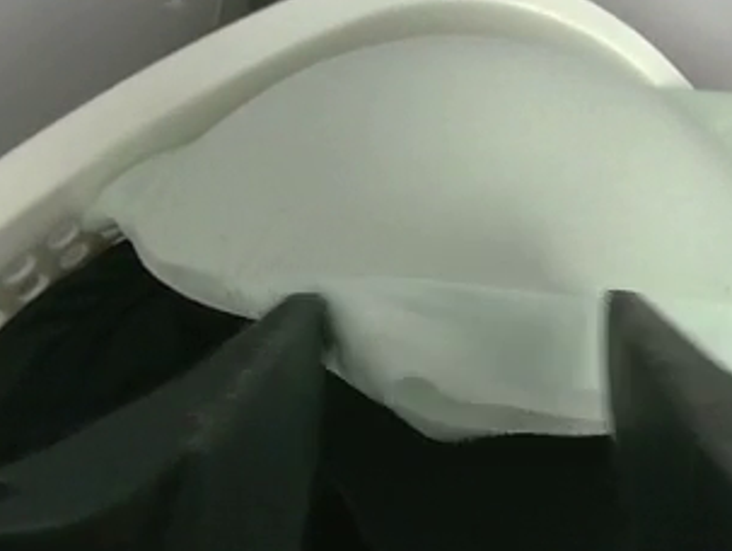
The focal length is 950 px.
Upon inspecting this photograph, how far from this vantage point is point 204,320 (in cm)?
20.7

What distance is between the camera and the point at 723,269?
0.163m

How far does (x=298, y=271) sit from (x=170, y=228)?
3.4 cm

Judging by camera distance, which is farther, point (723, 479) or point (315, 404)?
point (315, 404)

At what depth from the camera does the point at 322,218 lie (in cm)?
16.2

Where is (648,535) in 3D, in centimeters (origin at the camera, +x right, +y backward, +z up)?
(3.3, -11.1, -3.0)

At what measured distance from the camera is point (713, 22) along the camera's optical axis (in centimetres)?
23.1

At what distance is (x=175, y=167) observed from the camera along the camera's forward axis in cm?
19.3

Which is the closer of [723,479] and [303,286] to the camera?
[723,479]

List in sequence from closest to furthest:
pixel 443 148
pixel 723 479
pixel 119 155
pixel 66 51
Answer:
pixel 723 479 → pixel 443 148 → pixel 119 155 → pixel 66 51

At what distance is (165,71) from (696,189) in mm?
113

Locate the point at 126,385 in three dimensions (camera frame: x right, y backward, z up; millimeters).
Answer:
(-49, -201, -22)

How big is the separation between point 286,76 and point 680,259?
0.103m

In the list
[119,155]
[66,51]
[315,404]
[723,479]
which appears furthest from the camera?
[66,51]

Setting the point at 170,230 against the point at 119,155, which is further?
the point at 119,155

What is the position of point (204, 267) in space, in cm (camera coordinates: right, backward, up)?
(-2.7, -16.5, 0.2)

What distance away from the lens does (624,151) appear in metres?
0.172

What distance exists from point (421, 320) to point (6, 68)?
0.399 ft

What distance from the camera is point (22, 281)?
0.204 metres

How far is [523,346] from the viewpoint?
146mm

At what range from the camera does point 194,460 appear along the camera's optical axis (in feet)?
0.282
